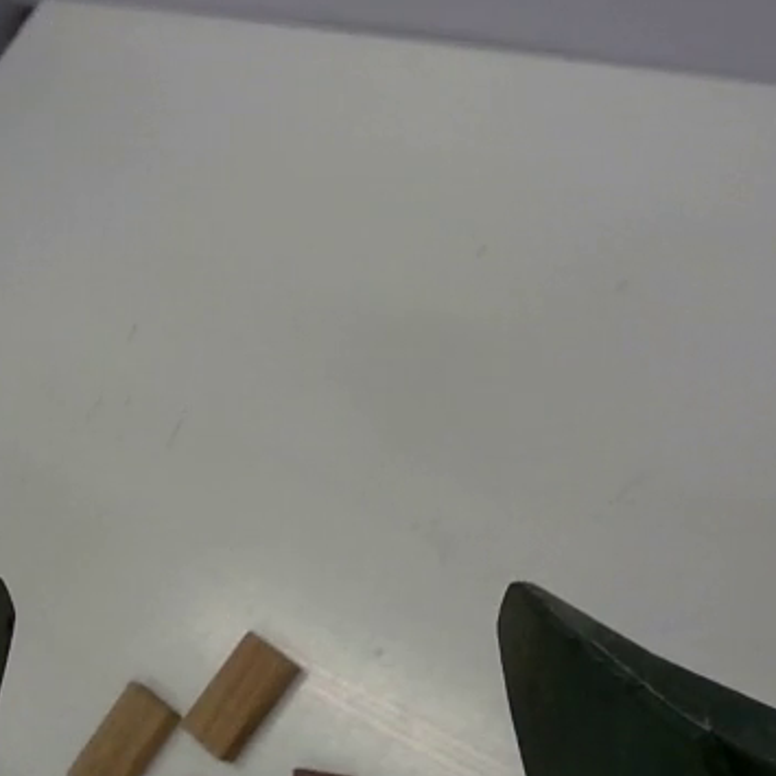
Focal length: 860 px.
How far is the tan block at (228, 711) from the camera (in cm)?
42.3
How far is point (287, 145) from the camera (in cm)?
57.1
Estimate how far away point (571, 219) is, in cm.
47.3
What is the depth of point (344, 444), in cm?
47.0
